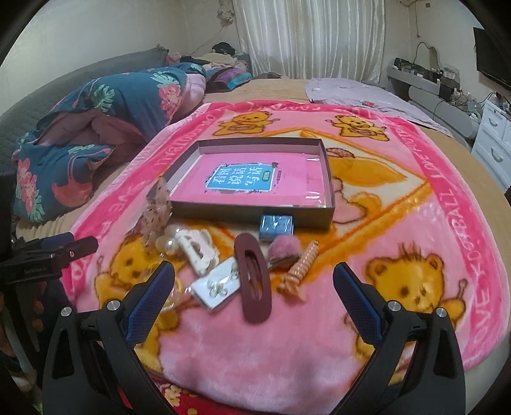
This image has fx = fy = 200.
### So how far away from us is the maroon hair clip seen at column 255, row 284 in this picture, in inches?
7.9

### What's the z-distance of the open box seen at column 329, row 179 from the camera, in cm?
29.9

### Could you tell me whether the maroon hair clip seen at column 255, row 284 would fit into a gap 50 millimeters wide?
Yes.

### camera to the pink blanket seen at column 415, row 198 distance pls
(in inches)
11.2

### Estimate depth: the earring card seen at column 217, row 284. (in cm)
20.3

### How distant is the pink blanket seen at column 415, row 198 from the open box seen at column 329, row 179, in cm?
19.7

